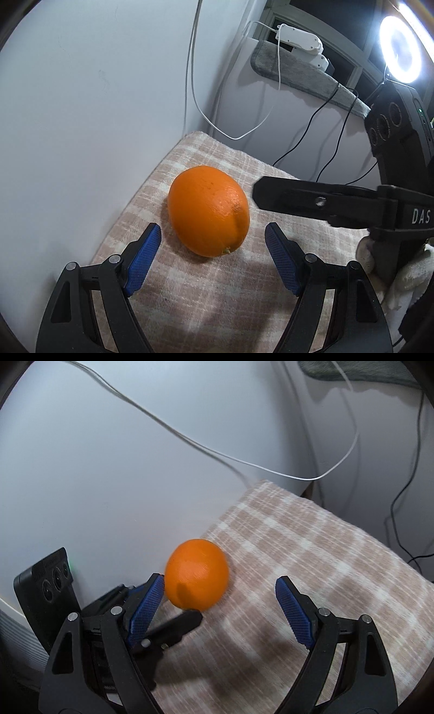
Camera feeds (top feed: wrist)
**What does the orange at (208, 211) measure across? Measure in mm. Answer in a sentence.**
The true width of the orange at (208, 211) is 58 millimeters.

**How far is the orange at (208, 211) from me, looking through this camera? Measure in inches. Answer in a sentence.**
In this image, the depth of the orange at (208, 211) is roughly 4.1 inches.

